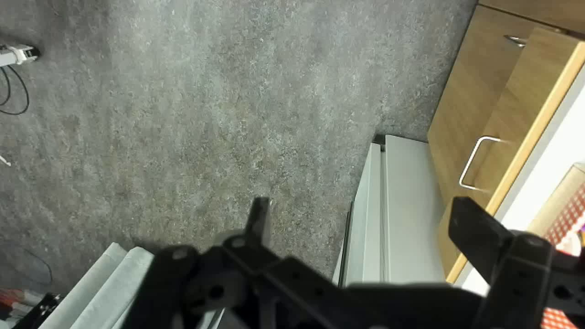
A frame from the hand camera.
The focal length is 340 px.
How far into the scene is the spot at (313, 84), counting from the camera in cm? Tell me briefly.

The depth is 138 centimetres.

Is the separation between the spot at (50, 183) and the camera under 500 centimetres?

yes

please estimate depth for the spot at (44, 189)
(in cm) Tell me briefly.

The depth is 218 centimetres.

the spot at (87, 207) vs the spot at (407, 82), which is further away
Tell me briefly.

My answer is the spot at (87, 207).

Okay, the spot at (506, 46) versus the spot at (80, 167): which one's closer to the camera? Tell me briefly.

That's the spot at (506, 46).

dist the spot at (44, 189) to the spot at (407, 82) in cm? Tell me briefly.

About 230 centimetres, straight-line.

